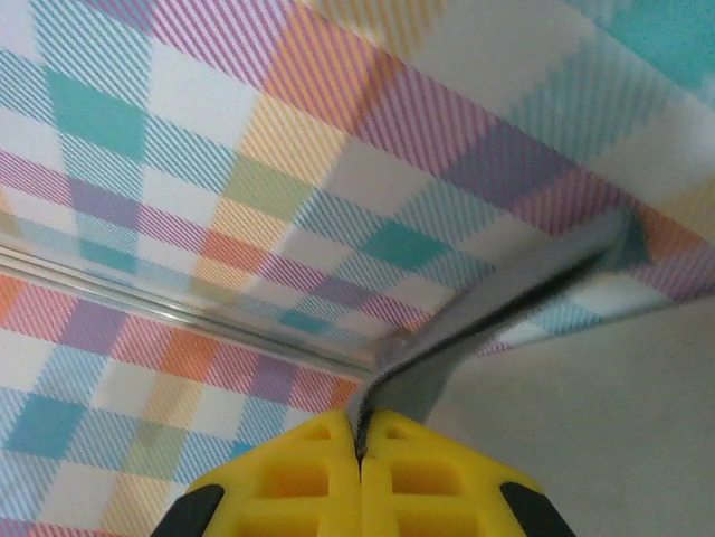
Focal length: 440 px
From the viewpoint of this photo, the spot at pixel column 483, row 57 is 30.2 cm away.
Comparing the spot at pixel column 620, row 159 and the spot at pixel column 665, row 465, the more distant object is the spot at pixel column 665, row 465.
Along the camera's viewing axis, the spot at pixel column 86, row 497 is 70.1 cm out.
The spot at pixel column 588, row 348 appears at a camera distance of 59.8 cm.
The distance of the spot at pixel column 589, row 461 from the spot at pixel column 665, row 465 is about 9.0 cm.
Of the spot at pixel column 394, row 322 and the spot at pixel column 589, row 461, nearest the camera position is the spot at pixel column 589, row 461.
